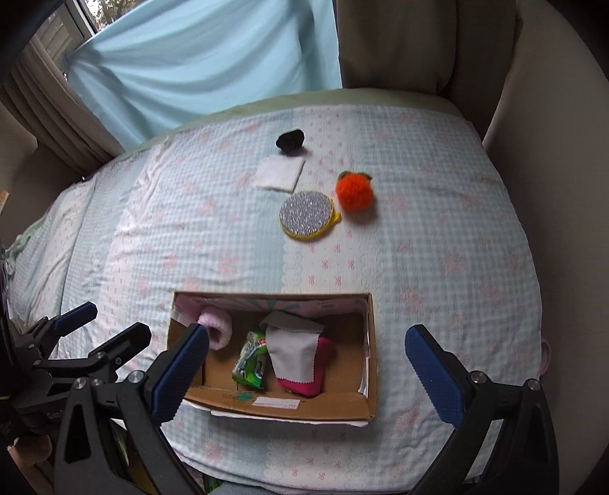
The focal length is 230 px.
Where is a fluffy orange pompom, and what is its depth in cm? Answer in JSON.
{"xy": [354, 189], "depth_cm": 40.1}
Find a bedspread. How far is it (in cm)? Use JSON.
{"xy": [174, 215], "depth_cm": 53.9}
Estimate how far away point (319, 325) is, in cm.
36.2
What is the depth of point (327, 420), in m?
0.239
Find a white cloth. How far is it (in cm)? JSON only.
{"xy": [278, 172], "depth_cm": 51.5}
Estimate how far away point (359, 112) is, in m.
0.546
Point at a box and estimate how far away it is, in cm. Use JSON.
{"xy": [347, 397], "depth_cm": 30.0}
